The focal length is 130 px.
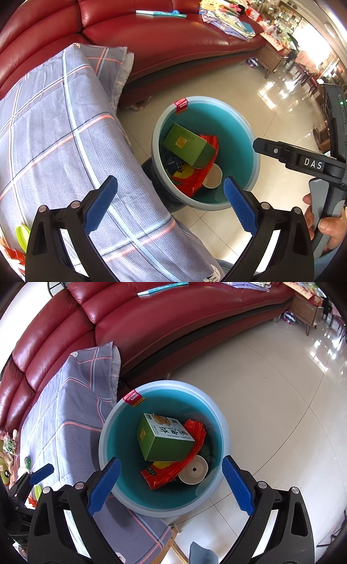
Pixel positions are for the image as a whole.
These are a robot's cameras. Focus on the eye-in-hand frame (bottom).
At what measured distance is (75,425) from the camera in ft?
0.756

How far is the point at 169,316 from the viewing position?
38.7 centimetres

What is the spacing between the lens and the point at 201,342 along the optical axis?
0.554 m

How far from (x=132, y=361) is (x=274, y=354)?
0.921 meters

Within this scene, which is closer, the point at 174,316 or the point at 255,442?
the point at 174,316

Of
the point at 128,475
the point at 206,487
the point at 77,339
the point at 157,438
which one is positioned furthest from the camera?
the point at 77,339

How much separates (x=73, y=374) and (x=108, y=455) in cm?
27.1

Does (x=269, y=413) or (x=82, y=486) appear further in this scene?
(x=269, y=413)

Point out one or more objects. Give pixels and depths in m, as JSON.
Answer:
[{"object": "green cardboard box", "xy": [162, 441], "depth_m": 0.245}, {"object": "tiled floor", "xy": [271, 412], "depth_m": 0.545}, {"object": "small red label", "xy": [133, 398], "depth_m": 0.254}, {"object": "crumpled red plastic wrapper", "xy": [174, 469], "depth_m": 0.290}, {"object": "teal waste bin", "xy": [217, 421], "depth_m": 0.194}]

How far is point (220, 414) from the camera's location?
7.41 inches

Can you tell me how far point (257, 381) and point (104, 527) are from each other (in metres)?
0.859

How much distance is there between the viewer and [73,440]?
209 millimetres

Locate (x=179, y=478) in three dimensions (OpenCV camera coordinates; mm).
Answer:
(19, 137, 301)

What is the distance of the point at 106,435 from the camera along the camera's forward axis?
241 mm

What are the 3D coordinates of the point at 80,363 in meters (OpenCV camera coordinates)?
(-0.335, -0.212, 0.372)

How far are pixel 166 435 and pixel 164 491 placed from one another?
137 mm

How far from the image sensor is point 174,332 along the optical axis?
42.7 cm

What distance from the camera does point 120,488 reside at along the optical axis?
8.18 inches
